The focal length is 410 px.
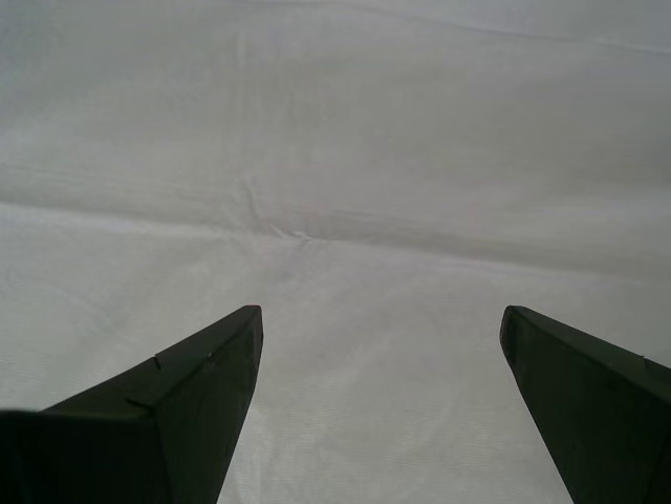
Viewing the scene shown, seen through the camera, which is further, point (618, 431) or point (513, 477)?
point (513, 477)

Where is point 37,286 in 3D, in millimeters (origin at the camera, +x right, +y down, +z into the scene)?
(-204, 20, 271)

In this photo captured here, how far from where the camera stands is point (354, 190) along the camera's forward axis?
0.279m

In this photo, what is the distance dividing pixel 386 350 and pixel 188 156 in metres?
0.186

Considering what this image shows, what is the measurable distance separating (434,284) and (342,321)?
0.066 metres

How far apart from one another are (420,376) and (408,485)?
0.068m

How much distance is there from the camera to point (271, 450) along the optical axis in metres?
0.260

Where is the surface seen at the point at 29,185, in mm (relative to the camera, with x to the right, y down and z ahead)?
(-214, -48, 278)

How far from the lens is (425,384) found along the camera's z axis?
0.868 feet

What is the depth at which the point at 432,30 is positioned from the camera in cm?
28.8

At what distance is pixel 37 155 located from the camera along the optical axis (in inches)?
11.02

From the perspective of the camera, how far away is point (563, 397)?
0.081 metres

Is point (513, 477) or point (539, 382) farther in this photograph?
point (513, 477)

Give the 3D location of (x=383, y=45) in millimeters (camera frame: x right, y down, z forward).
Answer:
(27, -148, 288)

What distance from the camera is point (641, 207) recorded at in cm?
27.3

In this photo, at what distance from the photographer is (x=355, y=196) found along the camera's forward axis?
0.278 metres

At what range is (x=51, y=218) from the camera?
275mm

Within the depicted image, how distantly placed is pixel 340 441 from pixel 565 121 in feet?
0.858

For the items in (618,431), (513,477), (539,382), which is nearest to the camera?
(618,431)

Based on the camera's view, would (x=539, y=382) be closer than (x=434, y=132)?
Yes

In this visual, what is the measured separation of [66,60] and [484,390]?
0.364 metres

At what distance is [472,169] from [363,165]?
0.074 metres

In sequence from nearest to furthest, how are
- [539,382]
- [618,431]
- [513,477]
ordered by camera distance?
[618,431] < [539,382] < [513,477]
